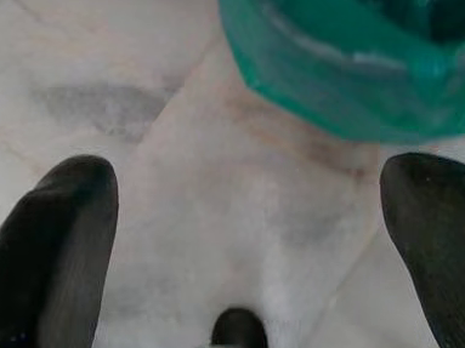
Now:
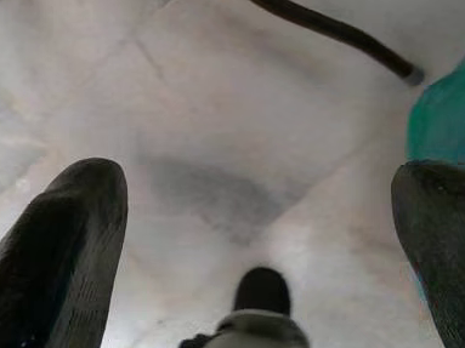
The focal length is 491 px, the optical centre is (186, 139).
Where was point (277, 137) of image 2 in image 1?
[148, 44]
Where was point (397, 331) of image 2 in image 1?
[287, 179]
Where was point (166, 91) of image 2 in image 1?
[45, 30]
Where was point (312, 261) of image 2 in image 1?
[201, 139]
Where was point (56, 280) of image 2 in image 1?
on the gripper
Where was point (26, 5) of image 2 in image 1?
out of view
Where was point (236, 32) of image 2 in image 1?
out of view
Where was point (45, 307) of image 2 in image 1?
on the gripper
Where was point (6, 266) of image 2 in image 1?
on the gripper
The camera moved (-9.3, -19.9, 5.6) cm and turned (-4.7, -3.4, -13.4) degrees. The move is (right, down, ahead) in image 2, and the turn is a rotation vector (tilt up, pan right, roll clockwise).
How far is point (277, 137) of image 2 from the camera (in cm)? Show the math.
In image 1: (148, 44)
Lens distortion: small
Corrected for the turn = (148, 44) rotated by (4.7, 3.4, 13.4) degrees = (205, -1)
Parallax in y = -1 − 137 = -138 px
Pixels from centre = -1 − 139 = -140 px
Depth = (focal length × move down − pixels from centre × move ahead) / parallax = (491 × (-19.9) − (-140) × 5.6) / (-138) = (-9770.9 − (-784)) / (-138) = -8986.9 / (-138) = 65.1 cm
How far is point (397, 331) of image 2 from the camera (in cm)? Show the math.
In image 1: (287, 179)
Lens distortion: small
Corrected for the turn = (287, 179) rotated by (4.7, 3.4, 13.4) degrees = (309, 165)
Parallax in y = 165 − 331 = -166 px
Pixels from centre = 165 − 139 = 26 px
Depth = (focal length × move down − pixels from centre × move ahead) / parallax = (491 × (-19.9) − 26 × 5.6) / (-166) = (-9770.9 − 145.6) / (-166) = -9916.5 / (-166) = 59.7 cm
